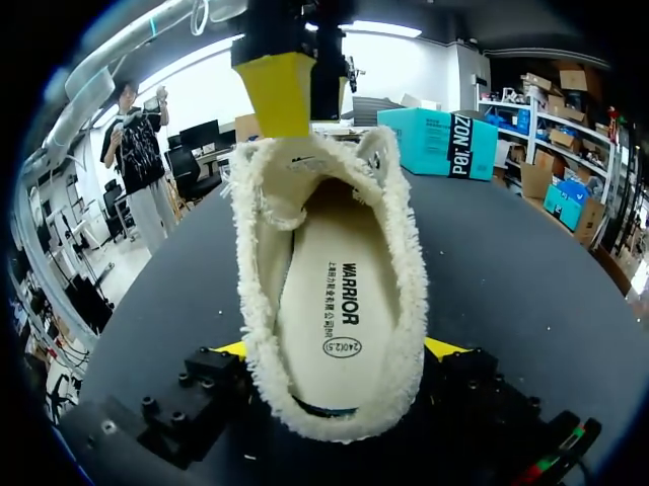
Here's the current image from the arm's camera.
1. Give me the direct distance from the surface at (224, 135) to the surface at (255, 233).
328.9 cm.
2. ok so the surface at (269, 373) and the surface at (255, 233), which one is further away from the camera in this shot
The surface at (255, 233).
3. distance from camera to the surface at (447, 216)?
24.7 cm.
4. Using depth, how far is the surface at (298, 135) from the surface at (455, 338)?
13.8 cm.
